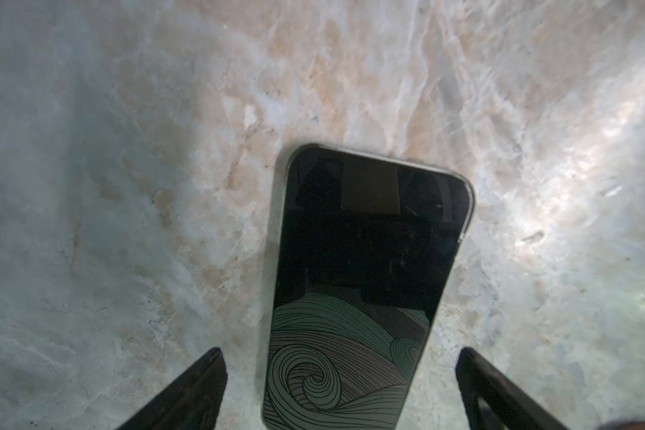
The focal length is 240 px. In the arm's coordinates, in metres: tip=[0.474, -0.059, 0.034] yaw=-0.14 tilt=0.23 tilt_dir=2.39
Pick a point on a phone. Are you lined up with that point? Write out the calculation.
Phone: pixel (376, 217)
Where the gripper would land: (343, 325)
Gap right in the picture ≈ 0.012 m
Gap up in the picture ≈ 0.049 m
Picture right, in the arm's axes = (cos(yaw), sin(yaw)) = (cos(-0.14), sin(-0.14)) = (0.990, -0.140)
Picture up, in the arm's axes = (-sin(yaw), cos(yaw)) = (0.140, 0.990)
Move = gap right × picture right + gap up × picture up = 0.012 × (0.990, -0.140) + 0.049 × (0.140, 0.990) = (0.019, 0.047) m
New position = tip + move = (0.474, -0.059) + (0.019, 0.047) = (0.493, -0.012) m
Distance to move = √(0.019² + 0.047²) = 0.051 m
Lined up (within 0.02 m)? 0.051 ≥ 0.02, so no
